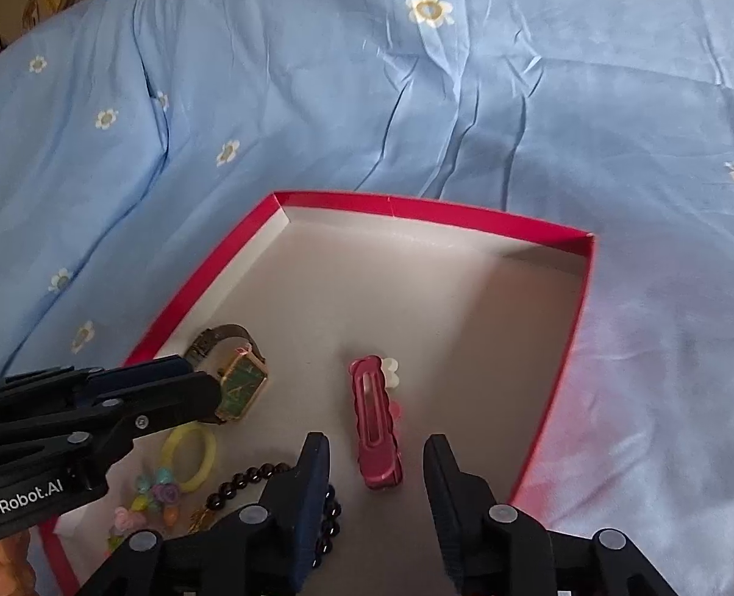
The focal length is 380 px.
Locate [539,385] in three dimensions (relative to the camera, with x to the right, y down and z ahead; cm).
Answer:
(6.9, 3.4, 13.6)

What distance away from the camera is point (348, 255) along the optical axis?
0.224 meters

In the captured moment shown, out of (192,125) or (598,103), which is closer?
(598,103)

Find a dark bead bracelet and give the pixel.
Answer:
(248, 478)

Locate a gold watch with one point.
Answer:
(242,389)

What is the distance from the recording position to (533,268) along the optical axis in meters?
0.174

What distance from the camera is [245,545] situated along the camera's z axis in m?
0.061

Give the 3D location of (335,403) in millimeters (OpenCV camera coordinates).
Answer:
(-14, 47, 163)

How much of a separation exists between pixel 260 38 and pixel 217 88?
12.1 centimetres

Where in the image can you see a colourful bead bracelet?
[156,496]

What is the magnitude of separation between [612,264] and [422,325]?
0.357 feet

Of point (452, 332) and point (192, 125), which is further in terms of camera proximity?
point (192, 125)

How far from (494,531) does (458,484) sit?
0.019 meters

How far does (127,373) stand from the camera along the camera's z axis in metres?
0.138

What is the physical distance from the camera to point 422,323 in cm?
17.6

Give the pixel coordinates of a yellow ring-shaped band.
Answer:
(193, 456)

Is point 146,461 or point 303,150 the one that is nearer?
point 146,461

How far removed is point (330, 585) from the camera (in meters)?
0.108

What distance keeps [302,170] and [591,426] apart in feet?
1.155

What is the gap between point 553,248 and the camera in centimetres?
16.6

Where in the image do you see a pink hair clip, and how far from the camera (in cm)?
[376, 435], 13.6 cm

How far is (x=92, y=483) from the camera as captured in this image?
7.2 centimetres
